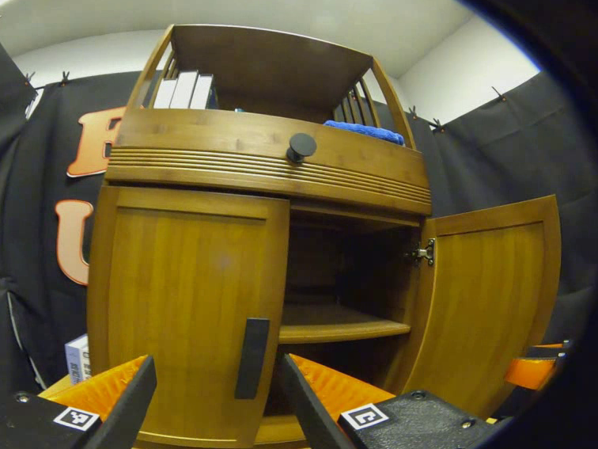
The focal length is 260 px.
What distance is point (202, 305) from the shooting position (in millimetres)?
309

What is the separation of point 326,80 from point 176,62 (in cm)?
48.2

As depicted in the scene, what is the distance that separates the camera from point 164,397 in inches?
10.60

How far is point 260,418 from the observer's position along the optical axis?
0.311m

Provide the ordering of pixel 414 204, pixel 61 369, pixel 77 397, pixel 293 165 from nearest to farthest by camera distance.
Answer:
pixel 77 397 → pixel 293 165 → pixel 414 204 → pixel 61 369

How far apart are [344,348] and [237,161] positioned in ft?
1.983

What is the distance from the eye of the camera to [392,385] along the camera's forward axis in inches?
15.58

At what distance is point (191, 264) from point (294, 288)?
1.345 ft

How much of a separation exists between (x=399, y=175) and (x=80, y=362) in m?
0.745

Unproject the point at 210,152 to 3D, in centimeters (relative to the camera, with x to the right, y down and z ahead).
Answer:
(-12.2, -12.1, 33.9)

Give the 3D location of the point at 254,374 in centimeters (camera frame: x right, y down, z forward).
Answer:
(-4.4, 23.1, 28.5)

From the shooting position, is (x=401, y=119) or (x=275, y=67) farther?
(x=275, y=67)

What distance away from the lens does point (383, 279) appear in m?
0.535

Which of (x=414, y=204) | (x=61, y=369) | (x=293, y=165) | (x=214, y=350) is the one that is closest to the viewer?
(x=214, y=350)

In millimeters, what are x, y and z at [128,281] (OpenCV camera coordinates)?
(-227, 89, 278)

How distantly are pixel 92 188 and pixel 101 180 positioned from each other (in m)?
0.042

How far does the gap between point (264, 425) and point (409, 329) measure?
1.193 feet

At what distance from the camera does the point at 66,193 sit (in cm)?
55.0

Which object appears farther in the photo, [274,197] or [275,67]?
[275,67]

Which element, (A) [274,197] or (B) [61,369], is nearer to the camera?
(A) [274,197]

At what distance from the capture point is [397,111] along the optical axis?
1.726 ft

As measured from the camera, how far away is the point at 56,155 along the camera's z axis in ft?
1.811

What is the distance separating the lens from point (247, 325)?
29.7 cm
